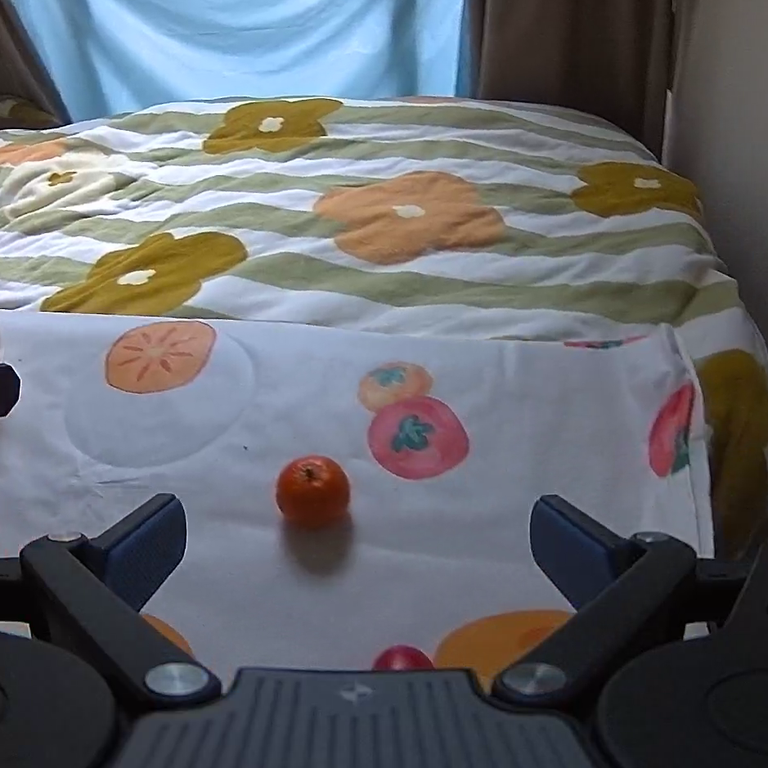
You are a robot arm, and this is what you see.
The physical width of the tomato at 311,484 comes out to 4cm.
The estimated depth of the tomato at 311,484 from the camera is 29cm.
